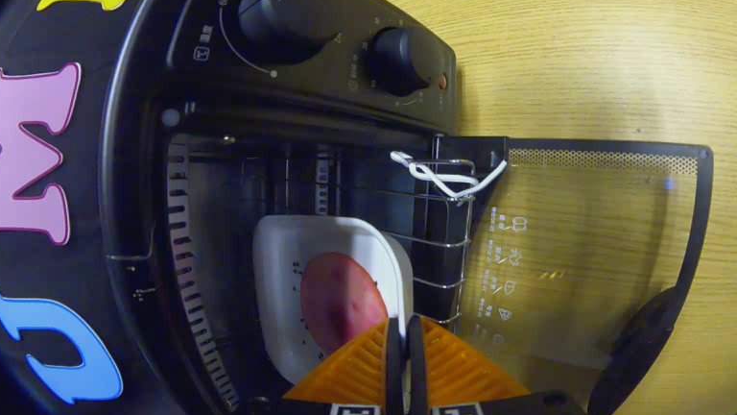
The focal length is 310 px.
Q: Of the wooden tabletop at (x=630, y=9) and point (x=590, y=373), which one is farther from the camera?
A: point (x=590, y=373)
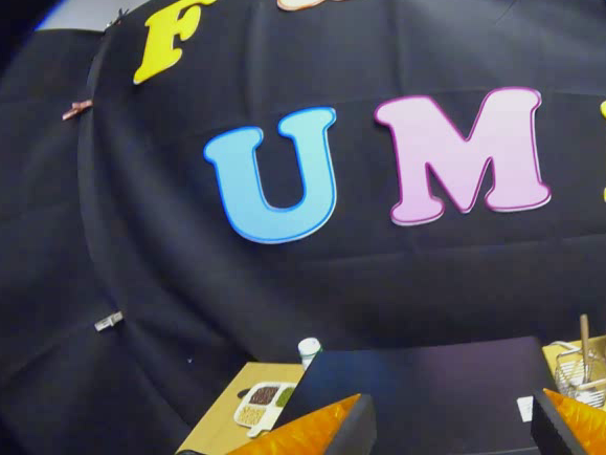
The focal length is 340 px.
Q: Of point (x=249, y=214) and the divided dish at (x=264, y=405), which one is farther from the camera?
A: point (x=249, y=214)
